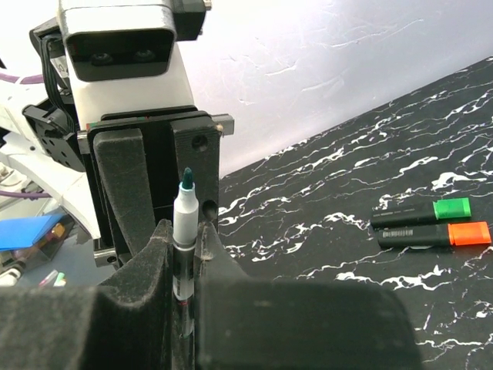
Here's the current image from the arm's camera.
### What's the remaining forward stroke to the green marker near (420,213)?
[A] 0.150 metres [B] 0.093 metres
[A] 0.150 metres

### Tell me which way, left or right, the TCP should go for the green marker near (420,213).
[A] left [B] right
[B] right

